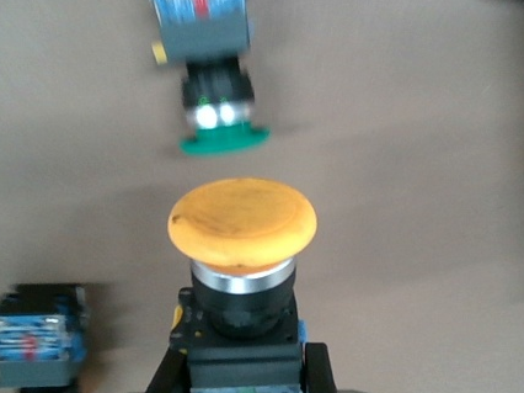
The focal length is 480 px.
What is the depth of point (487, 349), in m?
0.268
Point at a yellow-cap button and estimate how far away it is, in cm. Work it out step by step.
Position in the image: (240, 227)
Endpoints: (168, 231), (316, 220)
Size in pixels = sqrt((316 - 168)**2 + (231 - 220)**2) = 148 px
True size ~ 3.9 cm
Depth = focal length * true size / size in pixels = 480 * 3.9 / 148 = 12.6 cm
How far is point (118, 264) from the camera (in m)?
0.235
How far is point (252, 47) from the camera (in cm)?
20.8
